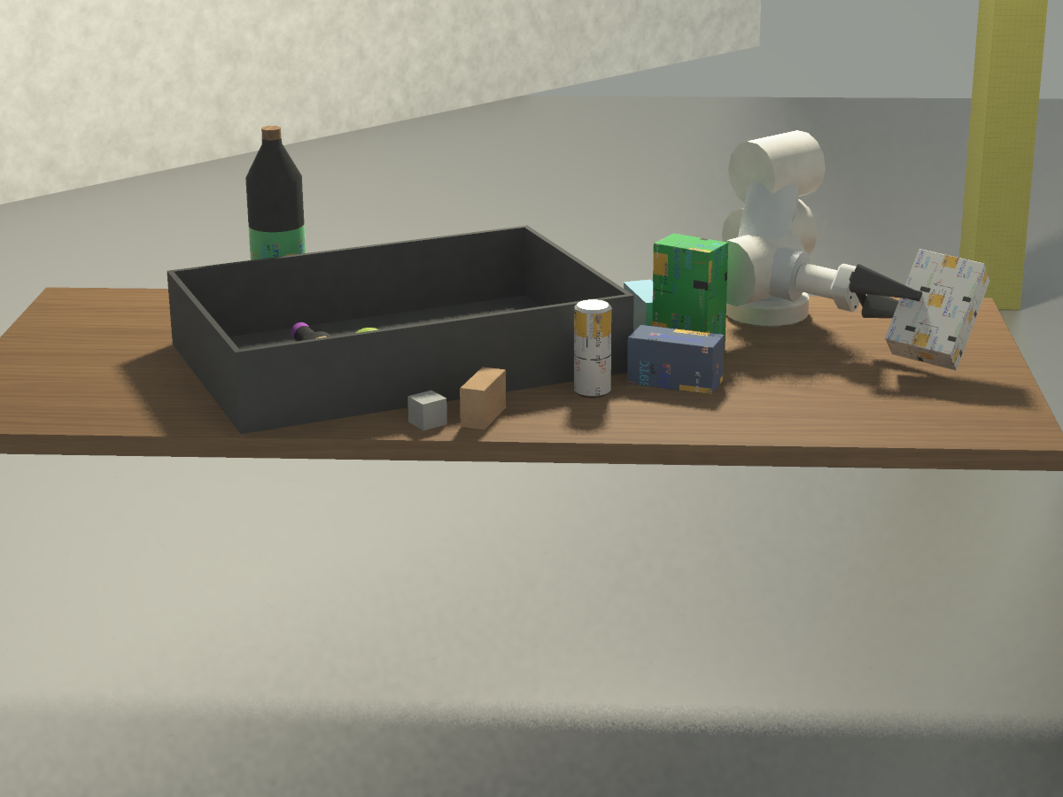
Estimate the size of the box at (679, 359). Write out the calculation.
Real size ~ 13.9 cm
Endpoints: (628, 353), (723, 365)
Size in pixels = sqrt((723 - 628)**2 + (365 - 353)**2) = 96 px
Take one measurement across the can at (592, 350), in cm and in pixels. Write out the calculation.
Real size ~ 14.0 cm
Endpoints: (592, 300), (592, 397)
Size in pixels = 397 - 300 = 97 px
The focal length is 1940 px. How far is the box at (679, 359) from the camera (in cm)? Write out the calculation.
Depth = focal length * real size / size in pixels = 1940 * 13.9 / 96 = 280.9 cm
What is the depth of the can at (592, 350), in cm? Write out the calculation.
Depth = focal length * real size / size in pixels = 1940 * 14.0 / 97 = 280.0 cm
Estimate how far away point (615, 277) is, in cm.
532.9
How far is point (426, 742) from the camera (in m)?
3.092
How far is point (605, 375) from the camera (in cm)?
278.9
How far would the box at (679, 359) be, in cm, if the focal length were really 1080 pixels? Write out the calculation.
Depth = focal length * real size / size in pixels = 1080 * 13.9 / 96 = 156.4 cm
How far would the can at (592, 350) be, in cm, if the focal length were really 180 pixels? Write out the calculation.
Depth = focal length * real size / size in pixels = 180 * 14.0 / 97 = 26.0 cm
